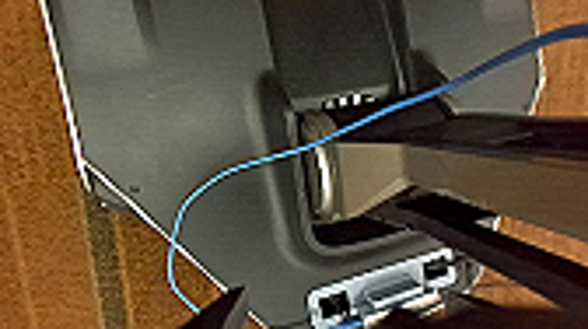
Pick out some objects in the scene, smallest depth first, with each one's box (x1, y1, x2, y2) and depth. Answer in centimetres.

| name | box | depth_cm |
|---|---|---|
| dark gray plastic device | [46, 0, 539, 326] | 34.9 |
| thin blue cable | [168, 24, 588, 312] | 34.9 |

